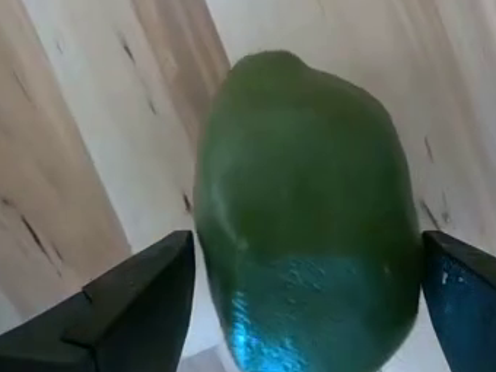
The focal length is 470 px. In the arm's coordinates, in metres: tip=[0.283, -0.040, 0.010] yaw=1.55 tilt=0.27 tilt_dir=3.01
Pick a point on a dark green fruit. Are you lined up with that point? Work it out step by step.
Dark green fruit: pixel (302, 184)
Going straight down, the gripper lands at: (313, 255)
Gap right in the picture ≈ -0.004 m
Gap up in the picture ≈ 0.018 m
Picture right, in the arm's axes = (cos(yaw), sin(yaw)) = (cos(1.55), sin(1.55)) = (0.021, 1.000)
Picture up, in the arm's axes = (-sin(yaw), cos(yaw)) = (-1.000, 0.021)
Move = gap right × picture right + gap up × picture up = -0.004 × (0.021, 1.000) + 0.018 × (-1.000, 0.021) = (-0.018, -0.004) m
Target = tip + move = (0.283, -0.040) + (-0.018, -0.004) = (0.265, -0.044) m
Distance to move = √((-0.018)² + (-0.004)²) = 0.018 m
Lined up (within 0.02 m)? 0.018 < 0.02, so yes
